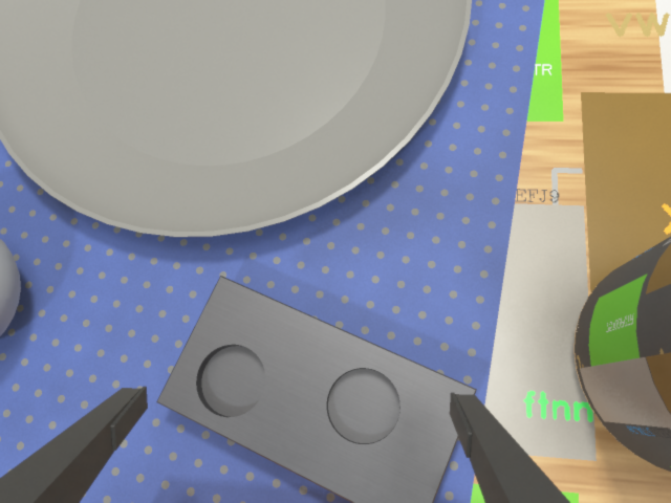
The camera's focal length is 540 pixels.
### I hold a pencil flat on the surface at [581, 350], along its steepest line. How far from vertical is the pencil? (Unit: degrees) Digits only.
0

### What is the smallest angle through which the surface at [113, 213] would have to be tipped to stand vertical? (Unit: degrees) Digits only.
57

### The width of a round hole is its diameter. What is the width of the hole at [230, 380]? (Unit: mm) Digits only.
24

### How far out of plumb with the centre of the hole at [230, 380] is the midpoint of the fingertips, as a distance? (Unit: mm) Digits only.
33

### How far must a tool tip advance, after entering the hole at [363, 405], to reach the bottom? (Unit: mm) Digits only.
5

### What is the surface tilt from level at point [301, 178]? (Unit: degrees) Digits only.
21

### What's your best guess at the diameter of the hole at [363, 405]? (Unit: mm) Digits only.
24

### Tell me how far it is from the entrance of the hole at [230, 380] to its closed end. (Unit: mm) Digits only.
6

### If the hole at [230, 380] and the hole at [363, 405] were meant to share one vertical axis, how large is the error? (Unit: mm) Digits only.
45

